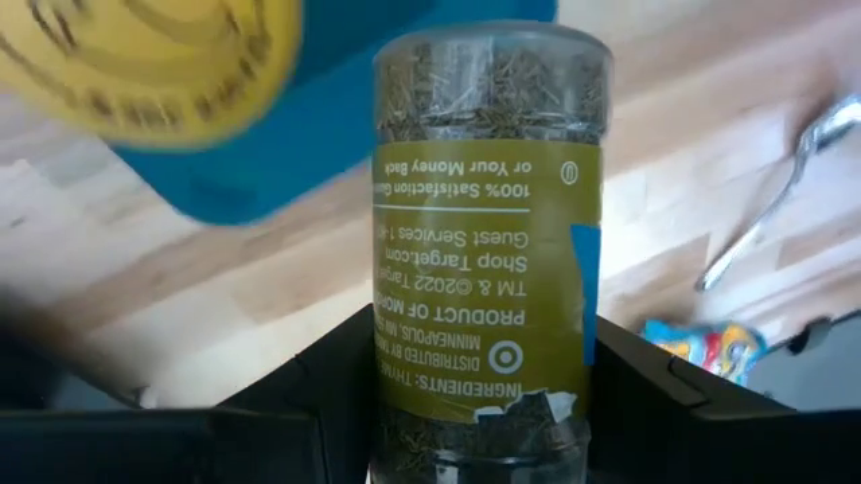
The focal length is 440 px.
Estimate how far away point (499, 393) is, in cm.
6.9
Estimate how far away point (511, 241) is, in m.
0.067
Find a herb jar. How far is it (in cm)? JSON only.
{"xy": [483, 242], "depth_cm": 6.8}
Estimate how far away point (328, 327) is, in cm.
26.9
